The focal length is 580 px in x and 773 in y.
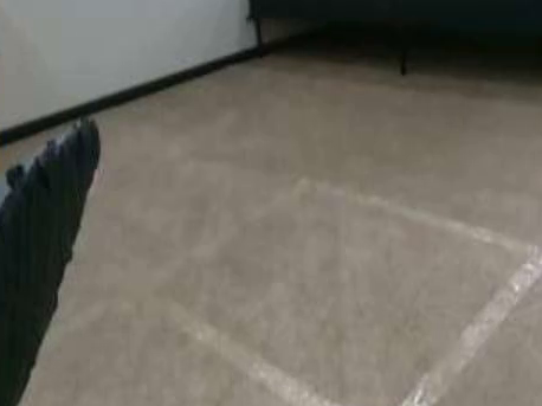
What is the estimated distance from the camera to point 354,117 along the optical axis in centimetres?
215.0

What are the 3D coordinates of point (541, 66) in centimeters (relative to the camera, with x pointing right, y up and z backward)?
(117.0, 44.3, -241.9)

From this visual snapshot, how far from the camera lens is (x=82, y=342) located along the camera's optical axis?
1.181 m

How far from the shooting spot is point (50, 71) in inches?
97.02

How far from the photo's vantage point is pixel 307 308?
3.860ft

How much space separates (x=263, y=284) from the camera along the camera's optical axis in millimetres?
1265

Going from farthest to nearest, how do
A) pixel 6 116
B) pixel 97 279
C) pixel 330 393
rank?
pixel 6 116 > pixel 97 279 > pixel 330 393

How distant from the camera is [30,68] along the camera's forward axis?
240.7 centimetres

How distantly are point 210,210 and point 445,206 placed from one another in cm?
63.6

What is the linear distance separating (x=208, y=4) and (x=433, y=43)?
119.9cm

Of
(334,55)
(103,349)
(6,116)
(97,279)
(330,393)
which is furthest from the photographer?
(334,55)

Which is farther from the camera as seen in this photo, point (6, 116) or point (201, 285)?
point (6, 116)

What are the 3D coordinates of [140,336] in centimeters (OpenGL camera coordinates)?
(-25.6, -19.5, -116.9)

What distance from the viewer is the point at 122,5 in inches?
104.24

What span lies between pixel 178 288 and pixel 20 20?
1507 mm

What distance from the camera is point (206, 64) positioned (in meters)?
3.016

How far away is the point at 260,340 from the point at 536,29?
63.32 inches

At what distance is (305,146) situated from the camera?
194.6cm

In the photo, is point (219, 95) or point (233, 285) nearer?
point (233, 285)

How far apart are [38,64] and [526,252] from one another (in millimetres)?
2004

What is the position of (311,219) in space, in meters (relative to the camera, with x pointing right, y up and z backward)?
(0.108, -0.028, -1.493)

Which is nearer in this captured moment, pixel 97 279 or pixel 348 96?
pixel 97 279

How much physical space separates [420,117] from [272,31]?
146.4 cm
